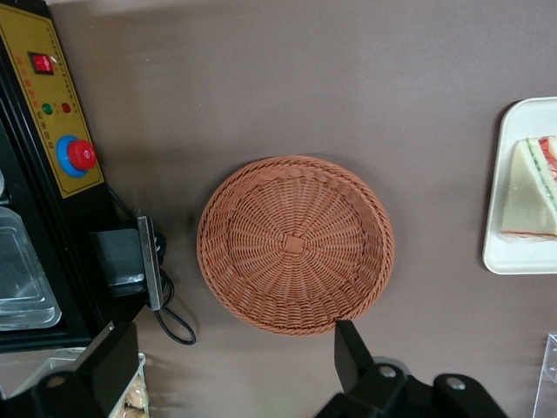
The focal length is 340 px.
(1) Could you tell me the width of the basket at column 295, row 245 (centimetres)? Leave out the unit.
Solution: 29.0
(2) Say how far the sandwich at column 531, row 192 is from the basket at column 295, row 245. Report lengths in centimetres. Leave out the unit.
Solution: 33.9
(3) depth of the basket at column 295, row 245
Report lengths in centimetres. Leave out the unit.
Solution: 54.4
